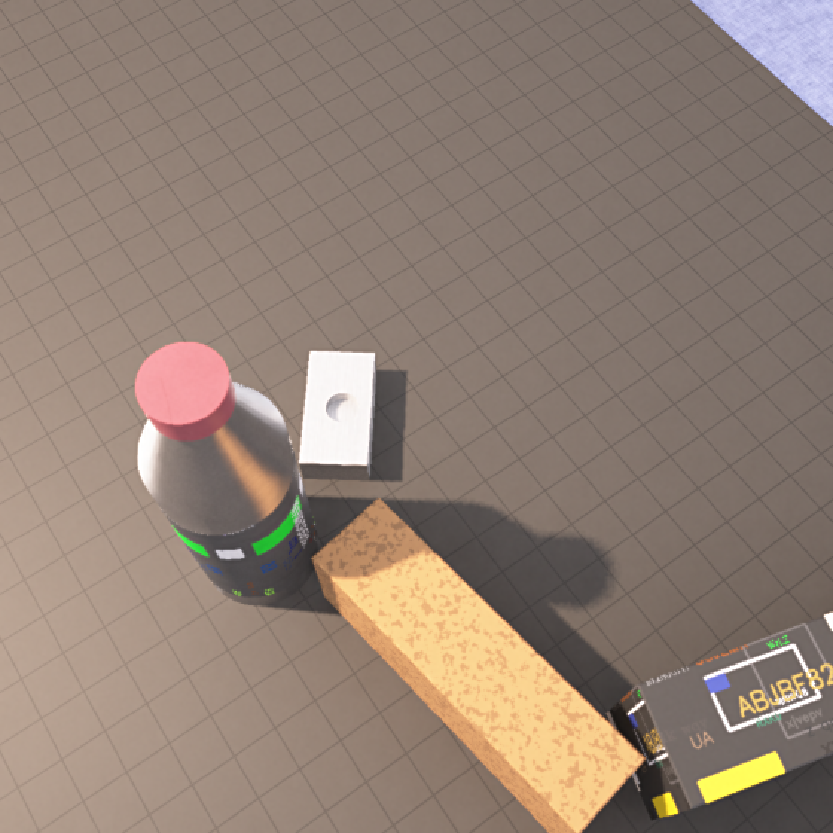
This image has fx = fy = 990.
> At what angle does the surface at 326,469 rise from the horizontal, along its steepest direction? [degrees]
88°
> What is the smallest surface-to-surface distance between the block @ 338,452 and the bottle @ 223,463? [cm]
1.3 centimetres
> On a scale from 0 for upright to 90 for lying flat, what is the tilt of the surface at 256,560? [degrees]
0°
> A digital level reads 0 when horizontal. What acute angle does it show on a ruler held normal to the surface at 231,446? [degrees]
23°
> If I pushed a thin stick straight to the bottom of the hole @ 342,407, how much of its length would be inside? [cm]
0.7 centimetres
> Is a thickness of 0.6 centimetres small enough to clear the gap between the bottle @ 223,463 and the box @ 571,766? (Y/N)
Y
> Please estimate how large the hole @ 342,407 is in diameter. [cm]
1.6 centimetres
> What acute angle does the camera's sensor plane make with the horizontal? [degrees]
25°
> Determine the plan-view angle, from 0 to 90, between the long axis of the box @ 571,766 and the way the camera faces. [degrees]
44°
